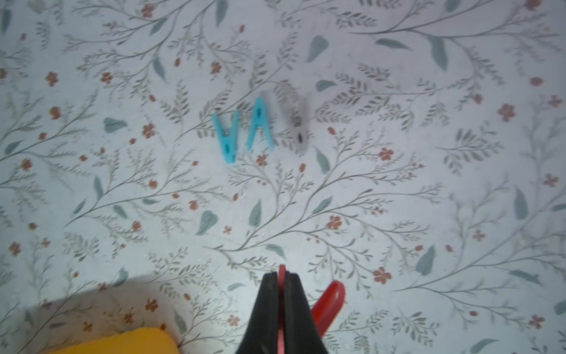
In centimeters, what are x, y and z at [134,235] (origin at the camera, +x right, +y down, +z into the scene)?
(-18.3, 7.2, 24.8)

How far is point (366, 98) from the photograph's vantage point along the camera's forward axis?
0.225 m

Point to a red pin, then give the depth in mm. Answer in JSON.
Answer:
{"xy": [330, 294], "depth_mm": 91}

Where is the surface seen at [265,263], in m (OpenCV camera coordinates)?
(-0.018, 0.101, 0.238)

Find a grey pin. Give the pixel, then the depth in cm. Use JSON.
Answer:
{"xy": [298, 125], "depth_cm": 23.2}

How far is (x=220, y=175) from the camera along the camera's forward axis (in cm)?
24.0

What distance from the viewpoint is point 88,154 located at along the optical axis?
0.251 m

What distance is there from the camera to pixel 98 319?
0.254 m

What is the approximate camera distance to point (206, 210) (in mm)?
242

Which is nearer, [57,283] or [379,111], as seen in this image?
[379,111]

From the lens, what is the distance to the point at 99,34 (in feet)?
0.807

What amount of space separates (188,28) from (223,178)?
17.2 centimetres

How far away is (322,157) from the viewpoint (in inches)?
9.08

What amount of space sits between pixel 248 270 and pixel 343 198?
0.140 m

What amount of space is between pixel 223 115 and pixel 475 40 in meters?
0.289

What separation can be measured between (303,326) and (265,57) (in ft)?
0.797

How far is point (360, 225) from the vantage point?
0.229m

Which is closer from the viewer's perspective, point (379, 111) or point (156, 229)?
point (379, 111)

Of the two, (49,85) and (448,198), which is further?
(49,85)
